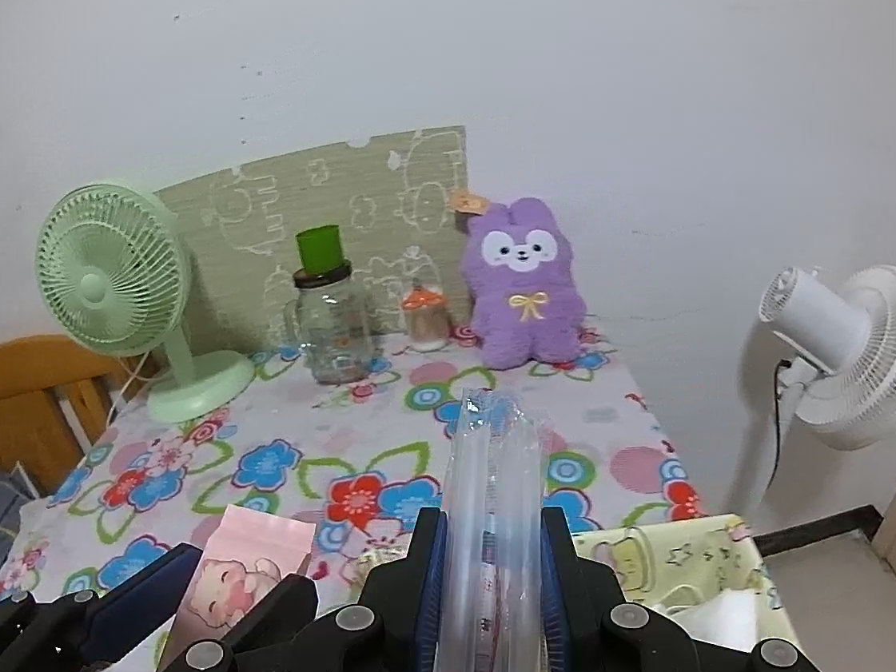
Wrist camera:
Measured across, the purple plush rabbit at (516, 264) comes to 0.121 meters.
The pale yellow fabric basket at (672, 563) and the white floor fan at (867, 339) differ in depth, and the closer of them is the pale yellow fabric basket.
